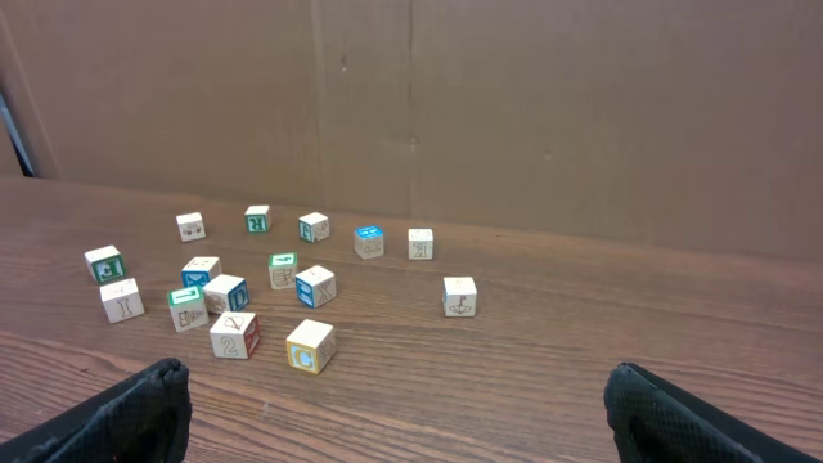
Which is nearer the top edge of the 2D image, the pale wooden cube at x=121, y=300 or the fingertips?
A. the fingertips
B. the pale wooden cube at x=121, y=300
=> B
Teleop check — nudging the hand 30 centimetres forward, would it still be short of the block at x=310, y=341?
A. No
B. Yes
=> A
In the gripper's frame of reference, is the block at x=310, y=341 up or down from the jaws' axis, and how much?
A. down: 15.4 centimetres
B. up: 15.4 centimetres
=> A
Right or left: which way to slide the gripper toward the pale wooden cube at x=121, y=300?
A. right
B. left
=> B
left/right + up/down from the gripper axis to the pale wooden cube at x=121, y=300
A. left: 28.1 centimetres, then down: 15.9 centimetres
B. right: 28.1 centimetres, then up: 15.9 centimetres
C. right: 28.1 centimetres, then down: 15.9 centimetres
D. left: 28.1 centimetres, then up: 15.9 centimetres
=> A
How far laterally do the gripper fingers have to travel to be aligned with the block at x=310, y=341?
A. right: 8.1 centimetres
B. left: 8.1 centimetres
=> B
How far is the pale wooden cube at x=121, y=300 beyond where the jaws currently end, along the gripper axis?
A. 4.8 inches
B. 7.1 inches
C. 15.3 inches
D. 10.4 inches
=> D
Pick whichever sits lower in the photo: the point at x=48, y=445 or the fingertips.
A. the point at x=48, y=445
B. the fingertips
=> A
